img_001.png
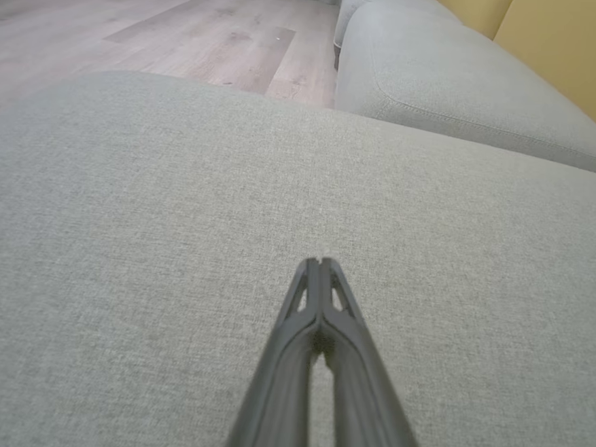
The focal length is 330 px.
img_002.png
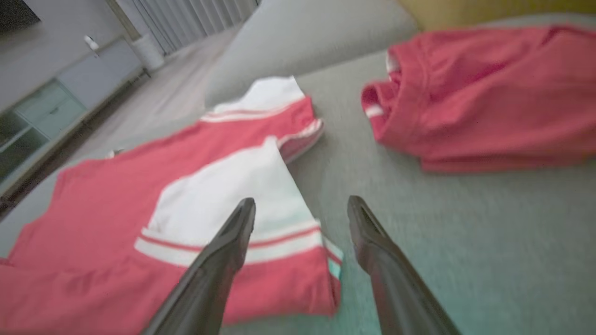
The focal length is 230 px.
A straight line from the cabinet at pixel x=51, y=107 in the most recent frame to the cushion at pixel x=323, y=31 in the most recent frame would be 233.2 cm long.
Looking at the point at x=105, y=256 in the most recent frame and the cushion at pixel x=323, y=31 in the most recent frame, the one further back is the cushion at pixel x=323, y=31 in the most recent frame.
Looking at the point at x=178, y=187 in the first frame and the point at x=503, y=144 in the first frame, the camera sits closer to the point at x=178, y=187 in the first frame.
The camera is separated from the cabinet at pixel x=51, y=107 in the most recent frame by 170.0 cm.
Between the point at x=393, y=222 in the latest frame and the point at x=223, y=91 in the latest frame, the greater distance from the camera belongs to the point at x=223, y=91 in the latest frame.
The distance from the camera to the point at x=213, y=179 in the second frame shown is 19.7 cm.
